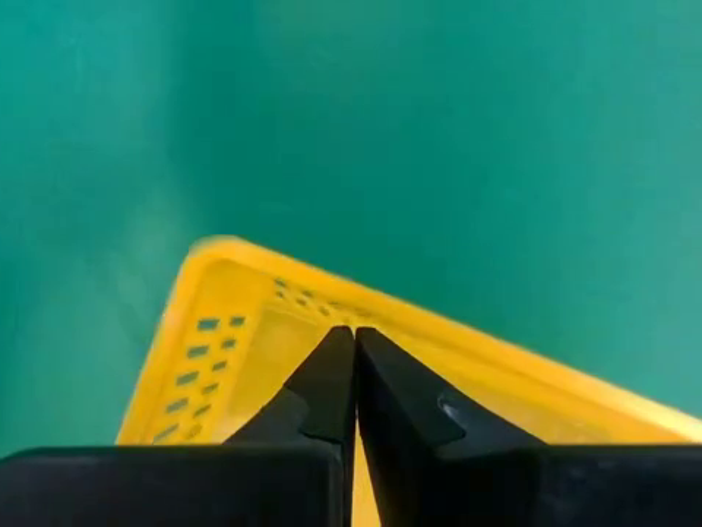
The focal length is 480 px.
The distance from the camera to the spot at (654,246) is 188 millimetres.
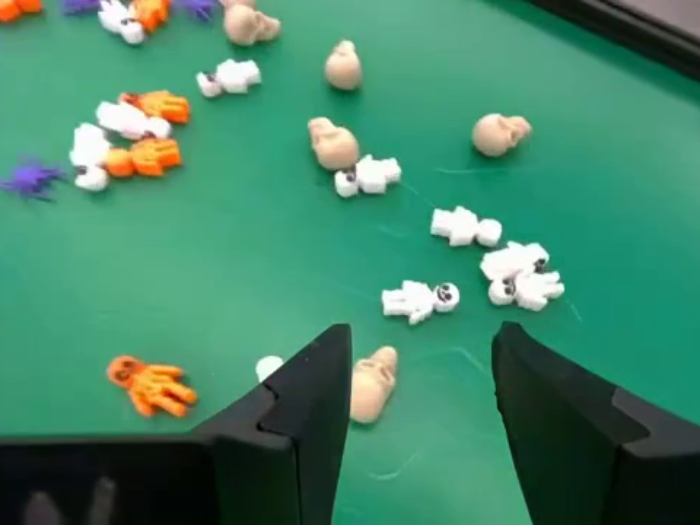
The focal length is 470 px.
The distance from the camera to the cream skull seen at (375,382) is 195 millimetres.
